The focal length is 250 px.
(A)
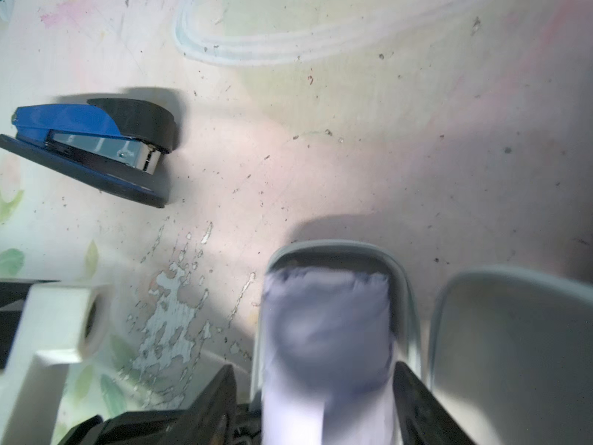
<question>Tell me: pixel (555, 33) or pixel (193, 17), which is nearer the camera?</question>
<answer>Pixel (555, 33).</answer>
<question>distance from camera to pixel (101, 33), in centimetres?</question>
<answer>Approximately 22.7 cm.</answer>
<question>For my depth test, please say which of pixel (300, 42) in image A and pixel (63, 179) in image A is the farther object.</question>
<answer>Pixel (63, 179) in image A.</answer>
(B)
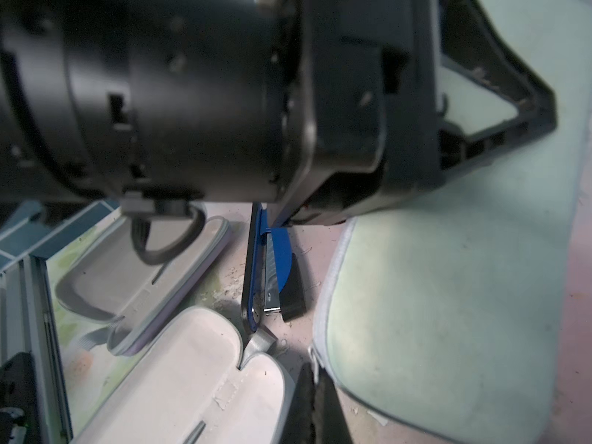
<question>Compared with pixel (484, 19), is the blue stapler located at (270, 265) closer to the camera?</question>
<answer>No.</answer>
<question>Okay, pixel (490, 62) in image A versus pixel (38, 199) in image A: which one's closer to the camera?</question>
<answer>Pixel (490, 62) in image A.</answer>
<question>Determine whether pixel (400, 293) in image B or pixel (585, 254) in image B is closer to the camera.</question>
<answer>Pixel (400, 293) in image B.</answer>
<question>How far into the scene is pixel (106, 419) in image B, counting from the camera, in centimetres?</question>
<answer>Approximately 23.4 cm.</answer>
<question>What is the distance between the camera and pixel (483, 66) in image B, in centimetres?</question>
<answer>Approximately 9.0 cm.</answer>
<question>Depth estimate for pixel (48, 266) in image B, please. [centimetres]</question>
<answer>Approximately 44.6 cm.</answer>
